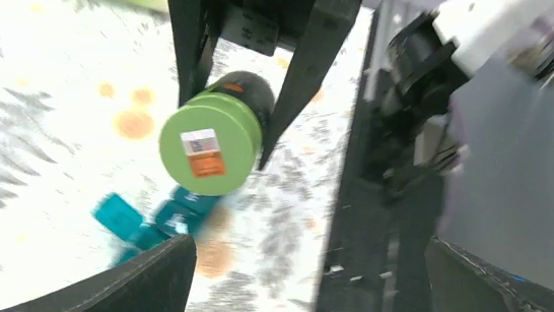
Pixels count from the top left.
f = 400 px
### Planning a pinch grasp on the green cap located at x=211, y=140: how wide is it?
around 5.5 cm

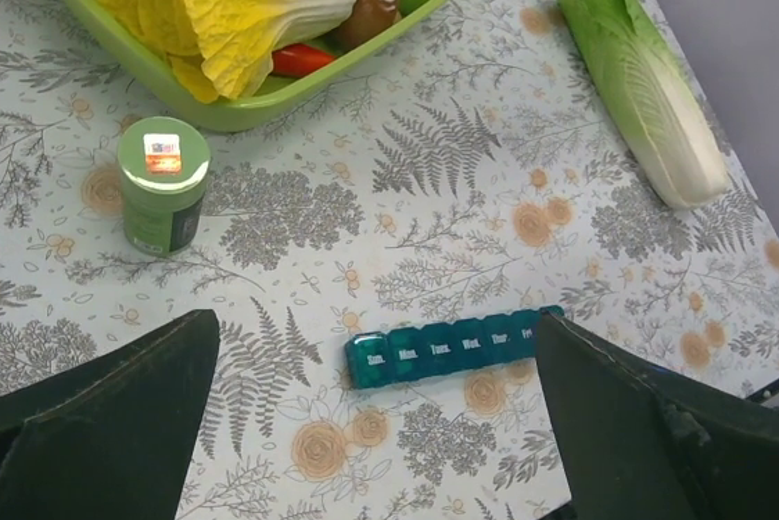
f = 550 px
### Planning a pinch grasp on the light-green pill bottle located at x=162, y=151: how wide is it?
around 4.5 cm

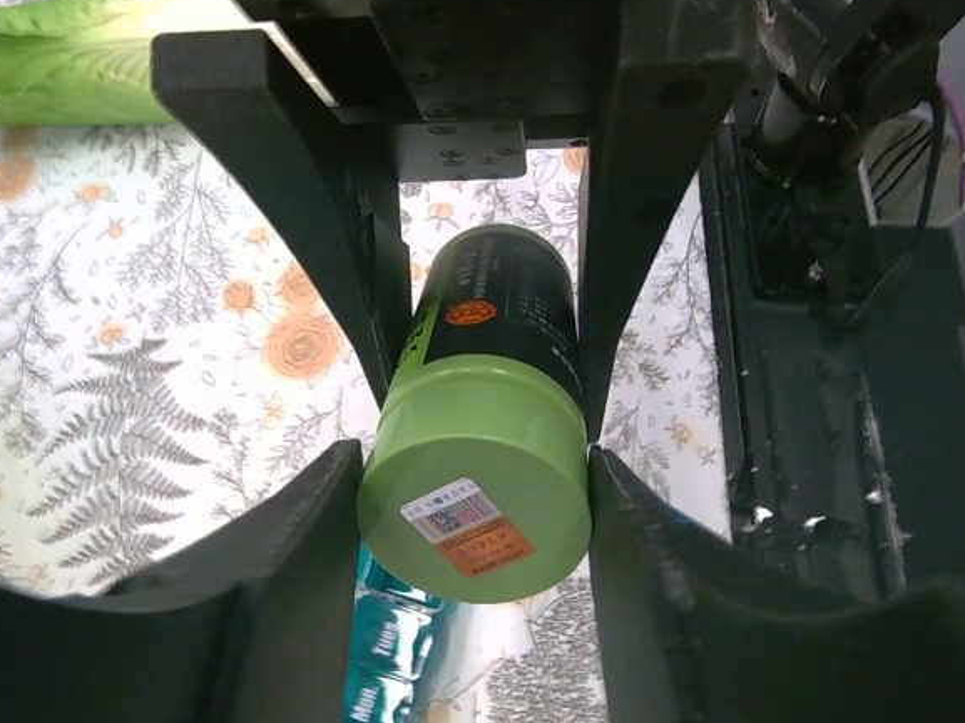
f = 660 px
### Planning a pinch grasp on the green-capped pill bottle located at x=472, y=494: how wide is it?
around 4.4 cm

